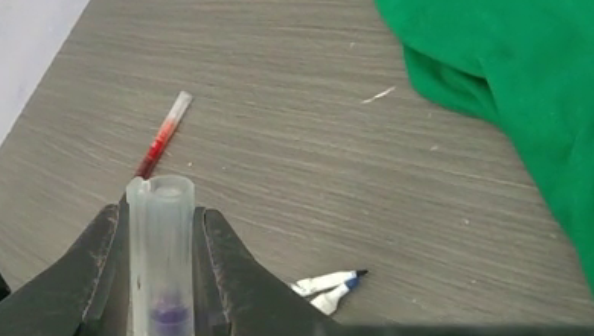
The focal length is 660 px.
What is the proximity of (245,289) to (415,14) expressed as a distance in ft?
1.24

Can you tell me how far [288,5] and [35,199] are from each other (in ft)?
0.99

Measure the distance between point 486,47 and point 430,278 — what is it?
0.431 feet

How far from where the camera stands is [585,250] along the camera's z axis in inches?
12.84

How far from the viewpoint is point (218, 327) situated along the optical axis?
81 millimetres

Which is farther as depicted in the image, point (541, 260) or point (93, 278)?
point (541, 260)

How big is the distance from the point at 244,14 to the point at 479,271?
0.31m

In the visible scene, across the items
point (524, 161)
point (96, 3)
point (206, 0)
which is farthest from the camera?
point (96, 3)

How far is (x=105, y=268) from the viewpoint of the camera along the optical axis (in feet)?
0.33

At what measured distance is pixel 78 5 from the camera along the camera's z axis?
79.0 centimetres

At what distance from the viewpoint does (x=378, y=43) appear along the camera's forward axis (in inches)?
19.12

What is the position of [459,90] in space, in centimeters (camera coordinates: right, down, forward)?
(9.4, -4.7, 41.8)

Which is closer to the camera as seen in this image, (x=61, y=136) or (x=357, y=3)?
(x=357, y=3)

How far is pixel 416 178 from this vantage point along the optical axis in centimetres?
41.8

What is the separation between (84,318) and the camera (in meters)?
0.08

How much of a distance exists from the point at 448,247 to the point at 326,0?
237 millimetres

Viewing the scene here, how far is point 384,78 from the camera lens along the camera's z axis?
0.47 m

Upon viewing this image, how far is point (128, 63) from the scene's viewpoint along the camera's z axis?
0.64 metres

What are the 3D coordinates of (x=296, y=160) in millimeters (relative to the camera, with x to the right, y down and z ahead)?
(-2, -6, 472)

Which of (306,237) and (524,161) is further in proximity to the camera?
(306,237)

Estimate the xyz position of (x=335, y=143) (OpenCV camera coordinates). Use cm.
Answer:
(2.4, -1.7, 46.2)

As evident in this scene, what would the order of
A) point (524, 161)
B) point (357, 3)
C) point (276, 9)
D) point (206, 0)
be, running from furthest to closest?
point (206, 0) > point (276, 9) > point (357, 3) > point (524, 161)

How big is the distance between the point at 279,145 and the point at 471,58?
0.15 m
